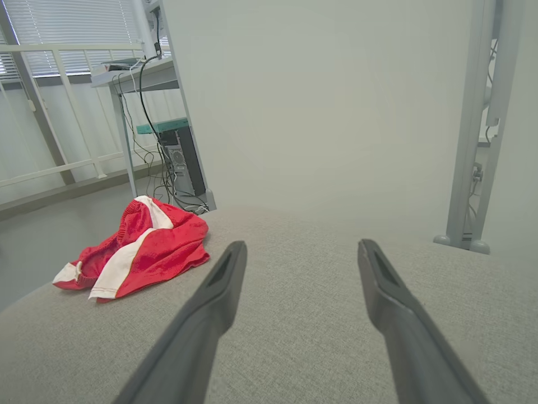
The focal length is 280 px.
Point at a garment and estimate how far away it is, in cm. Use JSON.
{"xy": [153, 248], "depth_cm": 38.6}
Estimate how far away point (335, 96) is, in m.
0.672
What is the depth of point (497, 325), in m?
0.237
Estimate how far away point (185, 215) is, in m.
0.466
